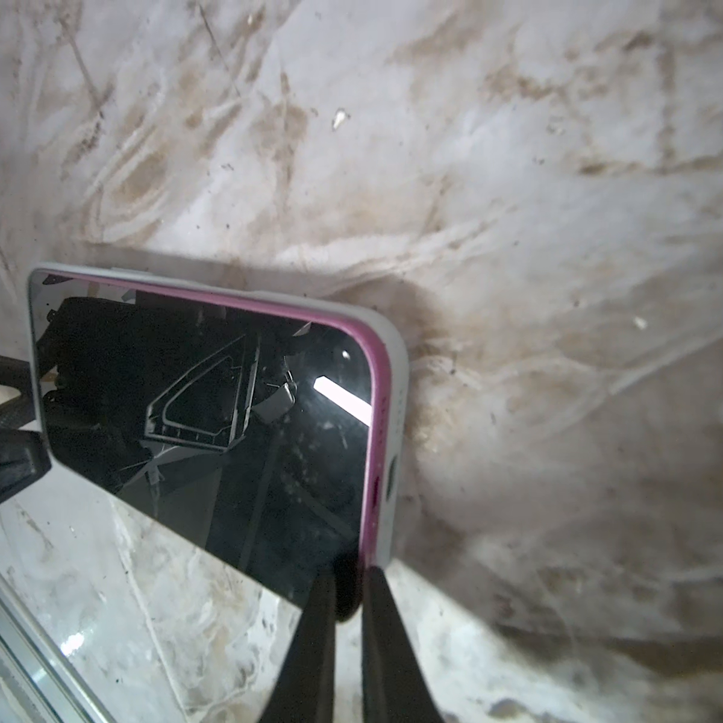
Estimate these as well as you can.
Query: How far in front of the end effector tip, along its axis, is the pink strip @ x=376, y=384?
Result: Close to 1.4 cm.
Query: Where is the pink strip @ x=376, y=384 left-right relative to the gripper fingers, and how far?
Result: Just about 0.7 cm to the right.
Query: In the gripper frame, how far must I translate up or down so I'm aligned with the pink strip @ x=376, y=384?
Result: Shift 4.4 cm up to line up.
